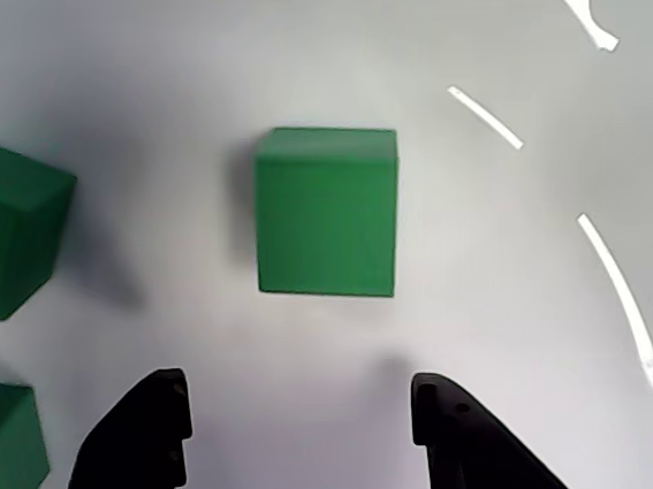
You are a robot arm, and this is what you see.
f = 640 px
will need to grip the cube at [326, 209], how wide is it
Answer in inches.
0.8in.

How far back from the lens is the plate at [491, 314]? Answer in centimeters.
11.2cm.

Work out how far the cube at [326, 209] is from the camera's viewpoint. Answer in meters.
0.087m.

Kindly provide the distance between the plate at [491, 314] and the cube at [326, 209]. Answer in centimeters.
4.2cm.

